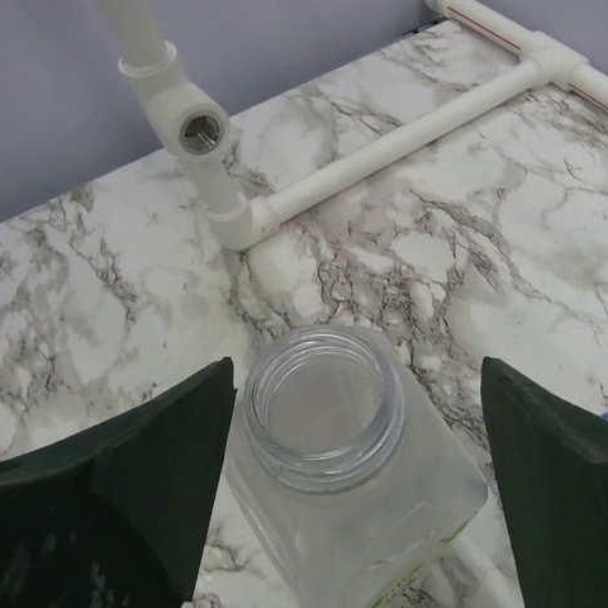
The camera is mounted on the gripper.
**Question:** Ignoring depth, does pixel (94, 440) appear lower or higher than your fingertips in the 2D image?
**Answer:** Lower.

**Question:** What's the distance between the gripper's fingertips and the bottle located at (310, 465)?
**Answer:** 3.7 cm.

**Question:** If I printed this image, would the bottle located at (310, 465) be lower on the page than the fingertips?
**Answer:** Yes.

